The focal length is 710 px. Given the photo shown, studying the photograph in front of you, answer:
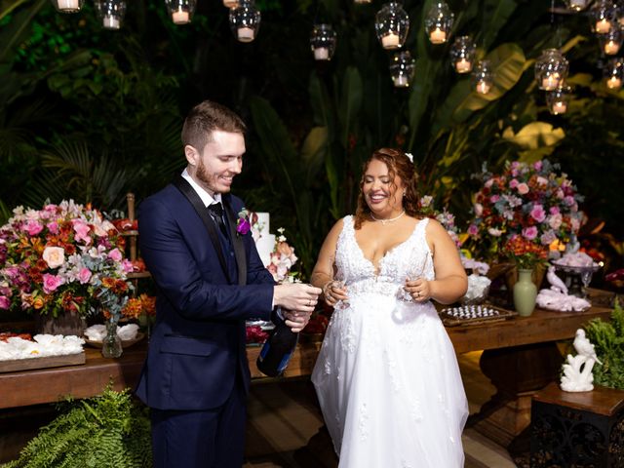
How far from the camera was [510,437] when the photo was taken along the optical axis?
467 cm

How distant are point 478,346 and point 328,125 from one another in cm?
338

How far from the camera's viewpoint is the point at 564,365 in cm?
394

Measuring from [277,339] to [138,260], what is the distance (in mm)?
1303

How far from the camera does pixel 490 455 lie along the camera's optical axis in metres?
4.49

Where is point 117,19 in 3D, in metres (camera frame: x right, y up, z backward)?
(-1.12, 1.24, -4.10)

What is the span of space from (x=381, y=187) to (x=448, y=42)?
380cm

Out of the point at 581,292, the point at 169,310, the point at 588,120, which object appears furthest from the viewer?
the point at 588,120

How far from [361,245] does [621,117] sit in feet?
21.4

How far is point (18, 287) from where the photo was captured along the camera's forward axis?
3316mm

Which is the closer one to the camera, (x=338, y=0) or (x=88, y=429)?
(x=88, y=429)

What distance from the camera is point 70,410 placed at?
338cm

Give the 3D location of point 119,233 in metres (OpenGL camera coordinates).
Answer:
(-0.98, 0.00, -3.60)

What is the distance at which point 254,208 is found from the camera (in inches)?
269

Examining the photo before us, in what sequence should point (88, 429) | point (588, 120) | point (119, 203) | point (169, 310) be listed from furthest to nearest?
point (588, 120) → point (119, 203) → point (88, 429) → point (169, 310)

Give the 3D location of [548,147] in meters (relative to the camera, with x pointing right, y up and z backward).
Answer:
(2.66, 0.97, -8.00)

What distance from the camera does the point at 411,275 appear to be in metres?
3.31

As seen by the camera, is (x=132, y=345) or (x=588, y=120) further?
(x=588, y=120)

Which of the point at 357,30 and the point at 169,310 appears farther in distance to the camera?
the point at 357,30

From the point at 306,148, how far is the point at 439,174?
1297 mm

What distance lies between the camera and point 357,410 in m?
3.18

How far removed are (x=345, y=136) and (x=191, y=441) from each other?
4.67 metres

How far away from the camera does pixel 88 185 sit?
19.5 feet
